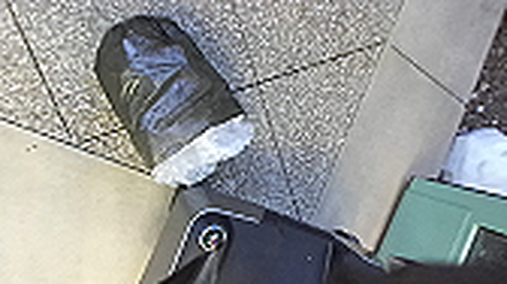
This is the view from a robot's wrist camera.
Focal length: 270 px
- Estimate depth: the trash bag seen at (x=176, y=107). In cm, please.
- 60.1 cm
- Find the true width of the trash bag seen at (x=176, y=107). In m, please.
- 0.245 m
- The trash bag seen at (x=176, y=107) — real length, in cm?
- 42.4 cm
